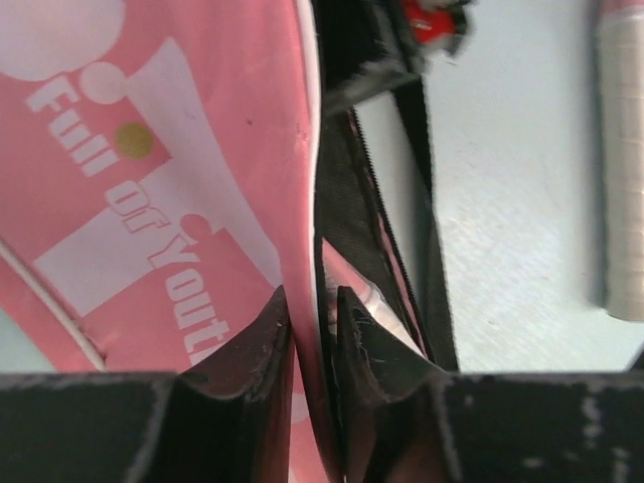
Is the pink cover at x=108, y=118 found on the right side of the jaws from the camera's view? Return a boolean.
False

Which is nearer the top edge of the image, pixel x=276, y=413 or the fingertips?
The fingertips

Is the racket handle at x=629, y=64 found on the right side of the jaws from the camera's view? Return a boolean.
True

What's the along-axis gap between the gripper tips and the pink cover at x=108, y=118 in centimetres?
6.9

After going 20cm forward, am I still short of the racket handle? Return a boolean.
False

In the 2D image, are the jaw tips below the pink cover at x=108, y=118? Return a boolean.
True

